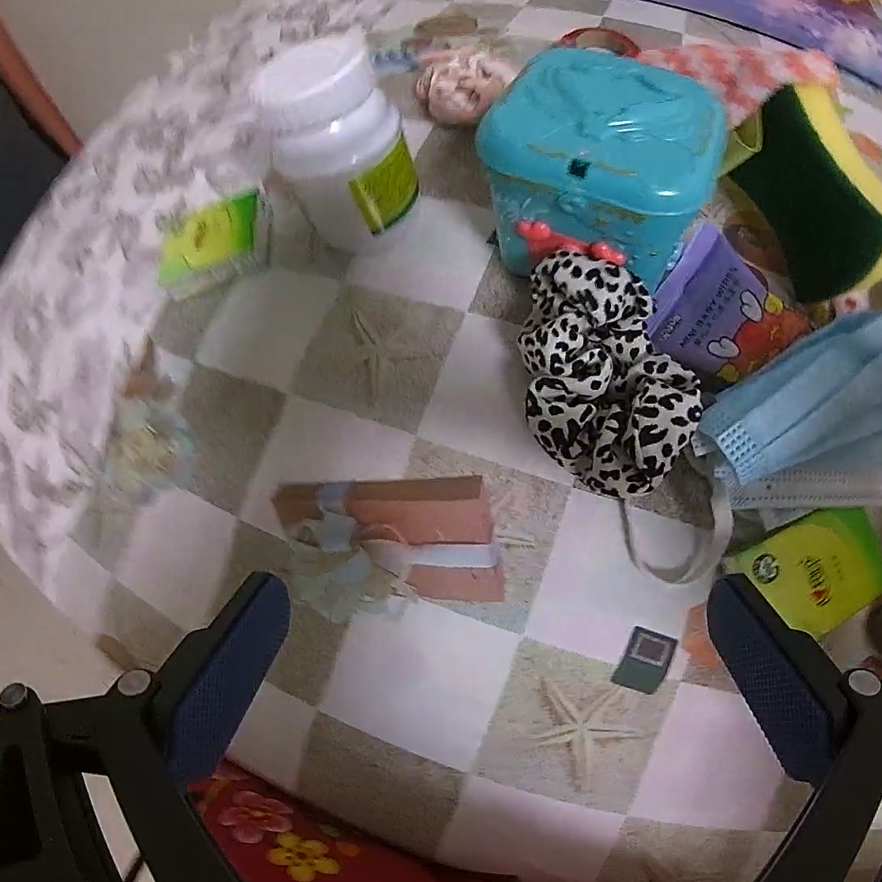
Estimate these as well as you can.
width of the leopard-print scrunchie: 6 centimetres
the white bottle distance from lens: 18 centimetres
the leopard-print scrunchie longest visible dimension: 10 centimetres
